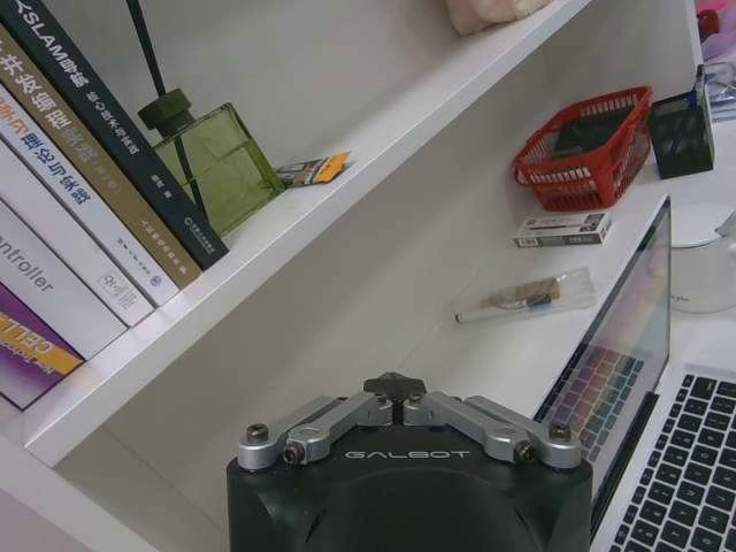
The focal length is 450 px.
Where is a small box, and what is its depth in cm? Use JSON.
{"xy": [587, 229], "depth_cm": 70.8}
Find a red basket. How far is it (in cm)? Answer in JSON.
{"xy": [589, 181], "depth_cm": 73.3}
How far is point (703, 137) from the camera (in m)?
0.687
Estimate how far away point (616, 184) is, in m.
0.751
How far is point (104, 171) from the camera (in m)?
0.285
